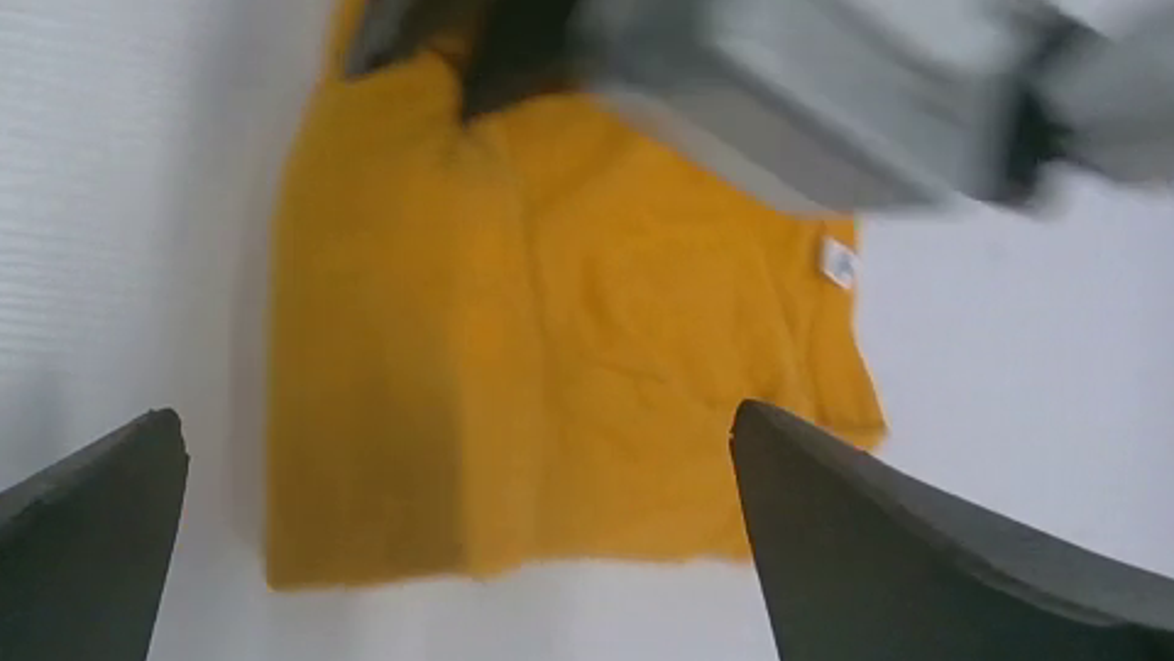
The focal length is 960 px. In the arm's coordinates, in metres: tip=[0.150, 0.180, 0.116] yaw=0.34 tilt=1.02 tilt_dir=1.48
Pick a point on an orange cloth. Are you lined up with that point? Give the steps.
Orange cloth: at (529, 309)
Where the gripper would land, going straight down: (224, 393)
Offset right in the picture: about 0.080 m
Offset up in the picture: about 0.020 m
Picture right, in the arm's axes = (cos(yaw), sin(yaw)) = (cos(0.34), sin(0.34)) = (0.943, 0.333)
Picture up, in the arm's axes = (-sin(yaw), cos(yaw)) = (-0.333, 0.943)
Move = offset right * picture right + offset up * picture up = 0.080 * (0.943, 0.333) + 0.020 * (-0.333, 0.943) = (0.069, 0.045) m
Target = tip + move = (0.150, 0.180) + (0.069, 0.045) = (0.219, 0.225) m
Length of the move = sqrt(0.069^2 + 0.045^2) = 0.082 m
Lined up (within 0.02 m)? 0.082 >= 0.02, so no
